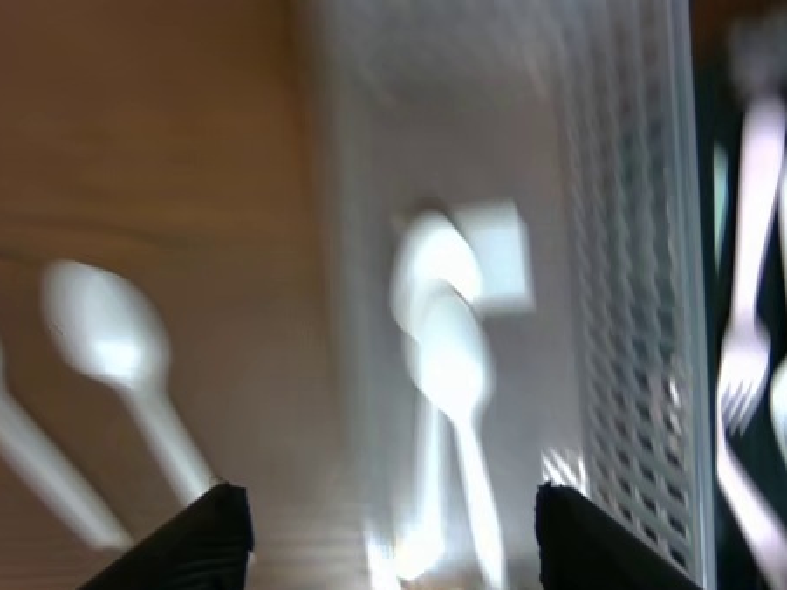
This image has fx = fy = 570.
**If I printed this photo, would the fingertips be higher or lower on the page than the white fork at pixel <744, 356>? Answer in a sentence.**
The fingertips are lower in the photo.

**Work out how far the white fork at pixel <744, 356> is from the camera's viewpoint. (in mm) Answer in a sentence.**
It's 289 mm away.

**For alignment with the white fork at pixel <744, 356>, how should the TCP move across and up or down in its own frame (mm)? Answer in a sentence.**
Move the gripper 184 mm to the right and 74 mm down.

